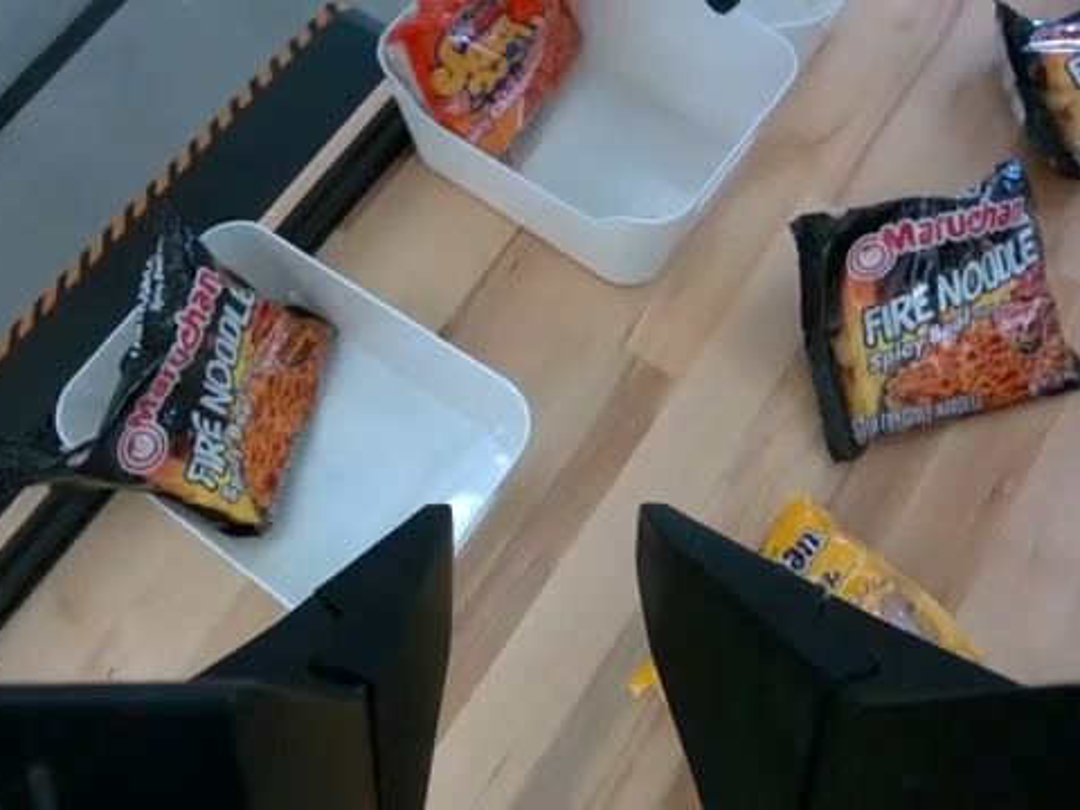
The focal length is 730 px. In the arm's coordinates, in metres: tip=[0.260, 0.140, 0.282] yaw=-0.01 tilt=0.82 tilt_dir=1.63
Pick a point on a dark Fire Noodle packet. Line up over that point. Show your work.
Dark Fire Noodle packet: pixel (212, 383)
Going straight down, the gripper lands at: (545, 709)
Error right in the picture: about -0.151 m
Error up in the picture: about 0.136 m
Picture right, in the arm's axes = (cos(yaw), sin(yaw)) = (cos(-0.01), sin(-0.01)) = (1.000, -0.010)
Picture up, in the arm's axes = (-sin(yaw), cos(yaw)) = (0.010, 1.000)
Move = error right * picture right + error up * picture up = -0.151 * (1.000, -0.010) + 0.136 * (0.010, 1.000) = (-0.150, 0.138) m
New position = tip + move = (0.260, 0.140) + (-0.150, 0.138) = (0.110, 0.278) m
Length of the move = sqrt((-0.150)^2 + 0.138^2) = 0.204 m
Lined up already (within 0.02 m)? 0.204 >= 0.02, so no
